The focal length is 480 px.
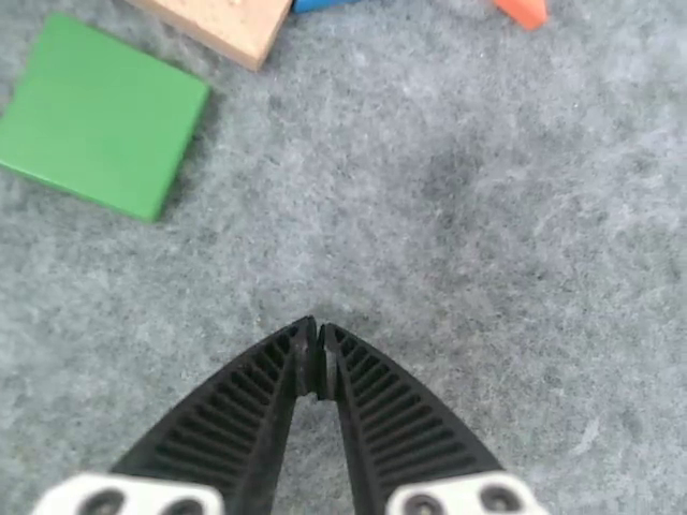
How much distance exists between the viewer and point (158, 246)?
4.66 inches

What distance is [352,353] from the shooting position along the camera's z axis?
113 millimetres

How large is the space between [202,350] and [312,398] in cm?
3.2

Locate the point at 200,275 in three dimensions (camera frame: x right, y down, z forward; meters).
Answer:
(-0.039, 0.004, 0.122)

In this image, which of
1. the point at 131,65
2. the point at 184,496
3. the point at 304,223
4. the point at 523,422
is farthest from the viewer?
the point at 523,422

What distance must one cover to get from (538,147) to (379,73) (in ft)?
0.18

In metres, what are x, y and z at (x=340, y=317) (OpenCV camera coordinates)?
(-0.004, 0.016, 0.133)

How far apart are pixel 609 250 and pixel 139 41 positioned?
151mm

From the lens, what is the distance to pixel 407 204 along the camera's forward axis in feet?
0.45

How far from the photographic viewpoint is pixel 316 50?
0.424ft

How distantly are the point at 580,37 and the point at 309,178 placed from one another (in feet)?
0.33

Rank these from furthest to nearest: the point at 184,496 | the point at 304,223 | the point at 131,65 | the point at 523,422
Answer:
the point at 523,422 → the point at 304,223 → the point at 131,65 → the point at 184,496

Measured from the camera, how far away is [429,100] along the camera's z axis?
14.0 cm

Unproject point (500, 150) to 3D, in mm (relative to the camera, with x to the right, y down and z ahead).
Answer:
(44, -32, 147)

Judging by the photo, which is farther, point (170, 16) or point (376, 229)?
point (376, 229)

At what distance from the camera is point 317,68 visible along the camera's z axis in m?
0.13

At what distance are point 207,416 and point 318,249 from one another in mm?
54

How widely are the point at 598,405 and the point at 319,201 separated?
115 mm

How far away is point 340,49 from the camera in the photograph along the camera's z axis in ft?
0.43

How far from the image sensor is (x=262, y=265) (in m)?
0.13

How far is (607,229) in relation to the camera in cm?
16.0

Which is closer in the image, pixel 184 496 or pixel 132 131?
pixel 184 496

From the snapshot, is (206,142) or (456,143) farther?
(456,143)
